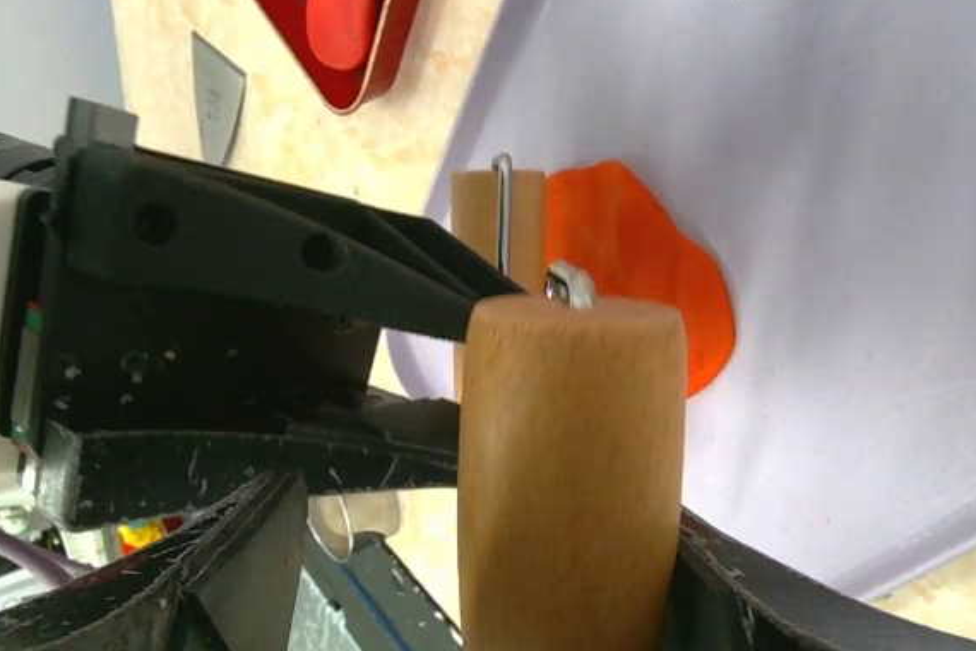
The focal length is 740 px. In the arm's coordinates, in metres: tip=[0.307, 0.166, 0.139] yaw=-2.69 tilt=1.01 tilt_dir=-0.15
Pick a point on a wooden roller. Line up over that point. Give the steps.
Wooden roller: pixel (569, 497)
Spot straight below the gripper: (784, 361)
Gap right in the image ≈ 0.048 m (as if seen from straight overhead; perspective puts the point's pixel left of the landing spot)
Gap up in the image ≈ 0.026 m (as if seen from straight overhead; perspective puts the point's pixel below the landing spot)
Image right, in the arm's axes = (cos(yaw), sin(yaw)) = (cos(-2.69), sin(-2.69)) = (-0.900, -0.436)
Image up, in the arm's axes = (-sin(yaw), cos(yaw)) = (0.436, -0.900)
Move = gap right * image right + gap up * image up = 0.048 * (-0.900, -0.436) + 0.026 * (0.436, -0.900) = (-0.032, -0.044) m
Target = tip + move = (0.307, 0.166) + (-0.032, -0.044) = (0.275, 0.122) m
Length of the move = sqrt((-0.032)^2 + (-0.044)^2) = 0.054 m
Lined up before moving (within 0.02 m)? 0.054 >= 0.02, so no
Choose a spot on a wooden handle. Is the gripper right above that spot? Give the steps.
Wooden handle: pixel (473, 184)
Spot straight below the gripper: (784, 361)
Gap right in the image ≈ -0.046 m
Gap up in the image ≈ 0.052 m
Image right, in the arm's axes = (cos(yaw), sin(yaw)) = (cos(-2.69), sin(-2.69)) = (-0.900, -0.436)
Image up, in the arm's axes = (-sin(yaw), cos(yaw)) = (0.436, -0.900)
Move = gap right * image right + gap up * image up = -0.046 * (-0.900, -0.436) + 0.052 * (0.436, -0.900) = (0.064, -0.027) m
Target = tip + move = (0.307, 0.166) + (0.064, -0.027) = (0.371, 0.139) m
Length of the move = sqrt(0.064^2 + (-0.027)^2) = 0.069 m
Lined up (within 0.02 m)? 0.069 >= 0.02, so no
